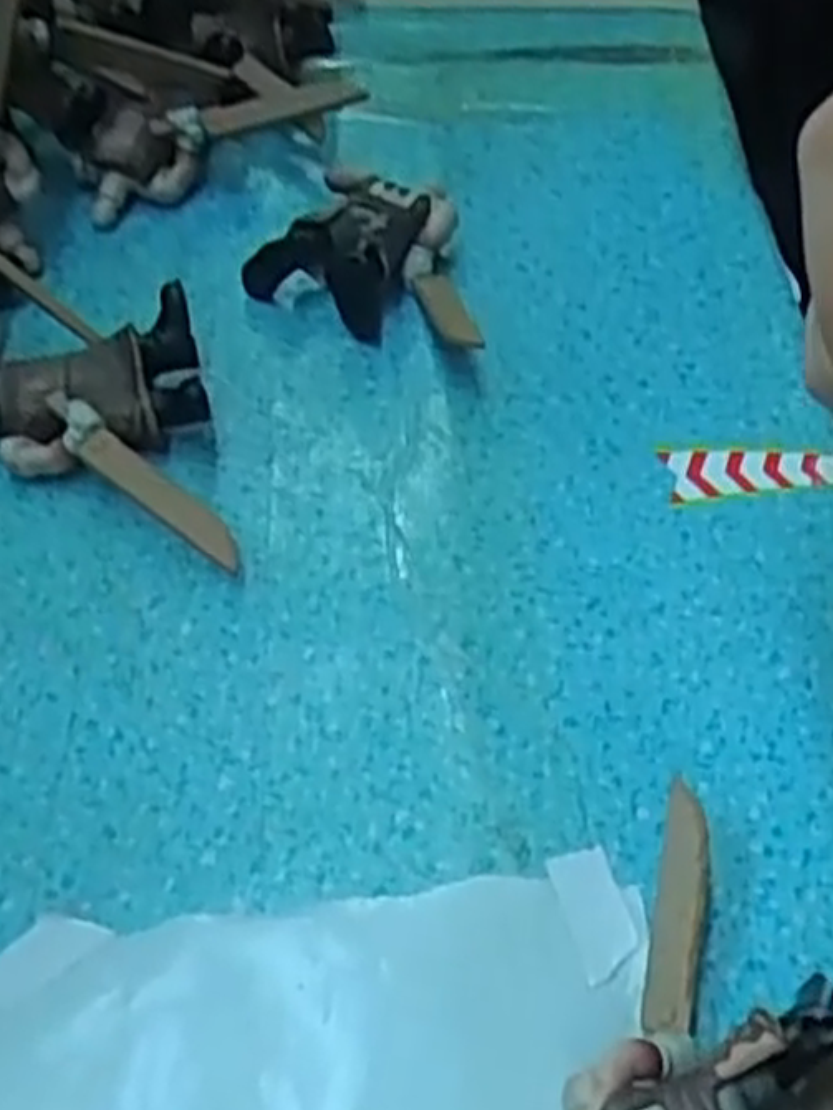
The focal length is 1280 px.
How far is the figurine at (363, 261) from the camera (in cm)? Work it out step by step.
Endpoints: (241, 276), (482, 337)
Physical size ≈ 6.3 cm
Apparent size = √((482 - 241)² + (337 - 276)²) = 249 px
Distance from the camera = focal length × physical size / apparent size = 1280 × 6.3 / 249 = 32.4 cm
